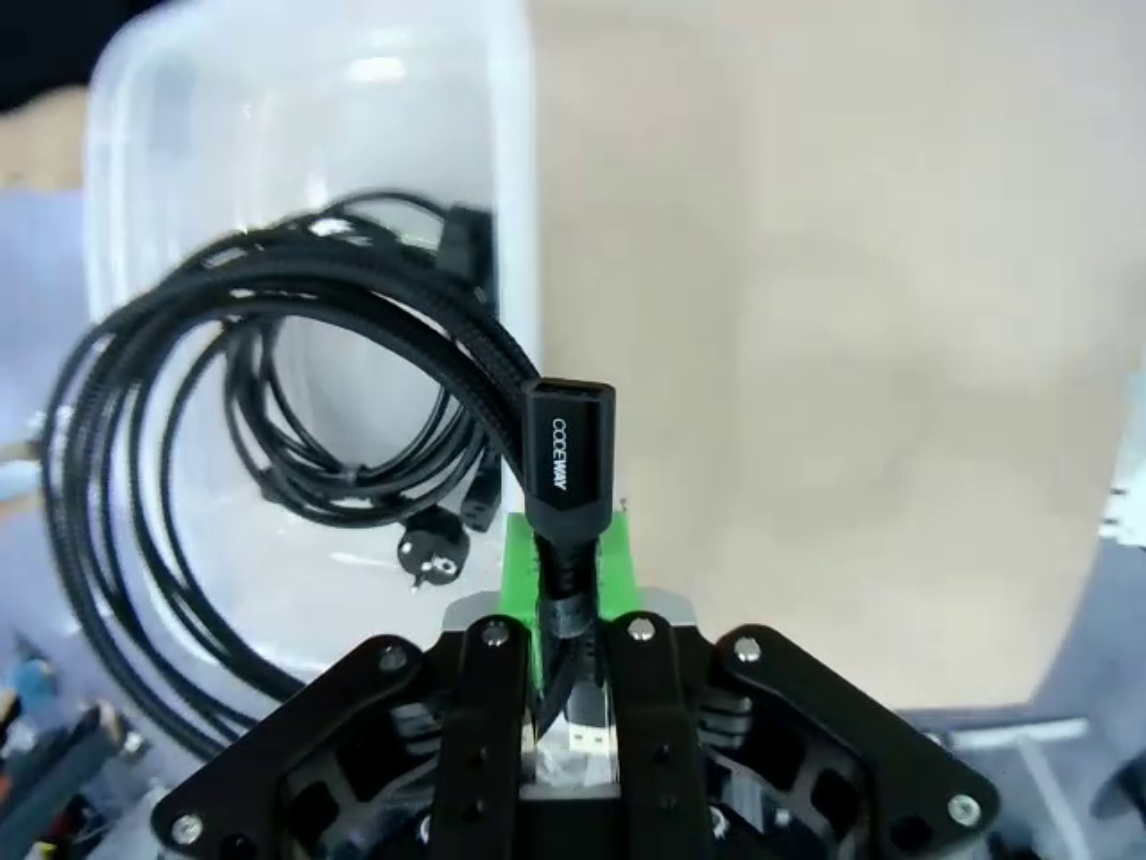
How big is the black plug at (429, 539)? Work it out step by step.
True size ≈ 4.0 cm
Opposite edges: (418, 515), (449, 583)
Size in pixels = √((449 − 418)² + (583 − 515)²) = 75 px
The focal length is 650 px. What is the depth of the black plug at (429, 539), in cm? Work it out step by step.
Depth = focal length × true size / size in pixels = 650 × 4.0 / 75 = 34.7 cm
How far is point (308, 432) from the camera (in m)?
0.360
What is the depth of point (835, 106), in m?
0.278
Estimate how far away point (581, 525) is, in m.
0.134
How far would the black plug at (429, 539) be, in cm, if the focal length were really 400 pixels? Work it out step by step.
Depth = focal length × true size / size in pixels = 400 × 4.0 / 75 = 21.3 cm
